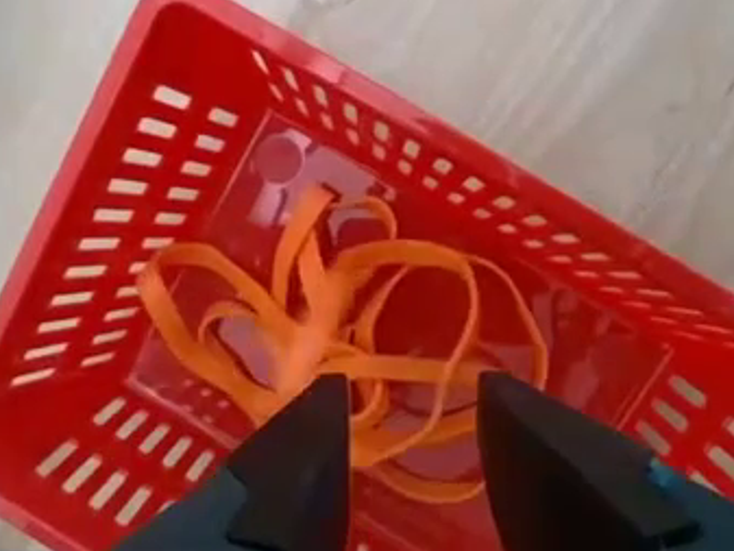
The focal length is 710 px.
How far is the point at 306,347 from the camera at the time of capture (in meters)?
0.173

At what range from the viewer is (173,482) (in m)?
0.174

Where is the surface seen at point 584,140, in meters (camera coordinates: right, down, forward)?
(0.054, -0.034, 0.179)

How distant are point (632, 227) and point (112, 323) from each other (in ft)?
0.441

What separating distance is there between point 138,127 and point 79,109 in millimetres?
59

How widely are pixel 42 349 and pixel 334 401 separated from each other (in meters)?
0.091

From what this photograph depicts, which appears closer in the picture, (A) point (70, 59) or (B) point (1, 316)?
(B) point (1, 316)

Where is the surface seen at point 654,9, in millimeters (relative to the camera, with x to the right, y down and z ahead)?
(69, -64, 173)

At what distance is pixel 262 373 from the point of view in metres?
0.194

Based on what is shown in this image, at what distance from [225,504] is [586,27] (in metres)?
0.153

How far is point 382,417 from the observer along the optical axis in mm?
183

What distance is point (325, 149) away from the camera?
182 mm

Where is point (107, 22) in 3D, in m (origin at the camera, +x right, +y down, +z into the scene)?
(-0.068, -0.066, 0.184)

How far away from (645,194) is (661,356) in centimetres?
4.1

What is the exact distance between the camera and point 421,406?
0.617 ft

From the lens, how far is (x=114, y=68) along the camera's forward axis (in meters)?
0.128

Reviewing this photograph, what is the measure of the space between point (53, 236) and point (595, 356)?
13.3 cm

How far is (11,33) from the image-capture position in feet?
0.611

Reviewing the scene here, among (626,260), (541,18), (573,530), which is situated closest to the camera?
(573,530)

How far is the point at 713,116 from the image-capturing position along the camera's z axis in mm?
176

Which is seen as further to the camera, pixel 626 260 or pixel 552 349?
pixel 552 349

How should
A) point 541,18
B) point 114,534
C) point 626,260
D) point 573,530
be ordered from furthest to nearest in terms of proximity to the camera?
point 541,18 → point 114,534 → point 626,260 → point 573,530
